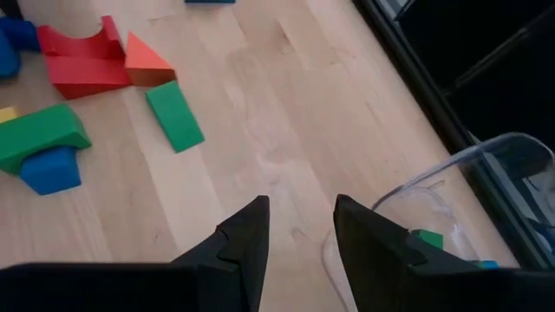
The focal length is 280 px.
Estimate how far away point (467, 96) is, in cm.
127.3
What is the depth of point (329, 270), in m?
0.24
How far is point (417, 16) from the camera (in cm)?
143.2
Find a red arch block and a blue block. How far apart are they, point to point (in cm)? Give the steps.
Red arch block: at (101, 46), depth ≈ 26.7 cm
Blue block: at (48, 173), depth ≈ 21.4 cm
Gap across the image ≈ 11.9 cm
Depth gap = 26.7 - 21.4 = 5.3 cm
Distance = √(gap across the image² + depth gap²) = √(11.9² + 5.3²) = 13.0 cm
